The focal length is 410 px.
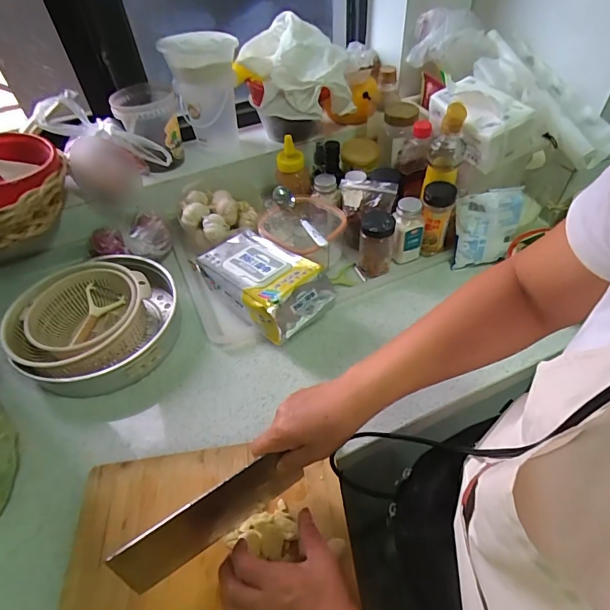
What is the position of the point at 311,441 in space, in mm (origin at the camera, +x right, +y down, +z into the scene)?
(7, 132, 394)

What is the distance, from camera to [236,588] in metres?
0.38

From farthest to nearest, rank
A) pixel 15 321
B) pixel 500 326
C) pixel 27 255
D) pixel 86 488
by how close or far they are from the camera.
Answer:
pixel 27 255 > pixel 15 321 > pixel 86 488 > pixel 500 326

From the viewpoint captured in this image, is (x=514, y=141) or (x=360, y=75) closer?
(x=514, y=141)

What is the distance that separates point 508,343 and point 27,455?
622mm

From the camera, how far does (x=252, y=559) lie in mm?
388

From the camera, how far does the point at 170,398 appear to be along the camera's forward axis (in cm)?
60.8

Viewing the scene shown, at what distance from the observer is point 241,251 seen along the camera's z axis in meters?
0.69

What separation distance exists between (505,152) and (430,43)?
27.9cm

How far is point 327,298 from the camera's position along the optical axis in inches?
24.50

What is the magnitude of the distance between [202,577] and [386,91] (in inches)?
32.35

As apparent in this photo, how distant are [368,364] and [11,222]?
611 mm

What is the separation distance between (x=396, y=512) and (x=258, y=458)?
0.15 metres

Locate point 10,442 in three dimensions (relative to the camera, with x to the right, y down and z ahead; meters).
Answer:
(-0.382, 0.178, 0.526)

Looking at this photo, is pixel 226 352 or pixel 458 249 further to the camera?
pixel 458 249

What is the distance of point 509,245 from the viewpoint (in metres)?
0.71

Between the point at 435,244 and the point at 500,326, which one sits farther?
the point at 435,244

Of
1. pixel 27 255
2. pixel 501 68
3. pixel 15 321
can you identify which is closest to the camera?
pixel 15 321

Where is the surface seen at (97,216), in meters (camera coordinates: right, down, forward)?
(-0.405, -0.173, 0.793)

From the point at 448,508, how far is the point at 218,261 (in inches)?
19.42

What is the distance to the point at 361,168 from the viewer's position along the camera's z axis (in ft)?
2.62

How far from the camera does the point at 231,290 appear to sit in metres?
0.64

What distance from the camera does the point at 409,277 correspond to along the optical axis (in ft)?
2.41
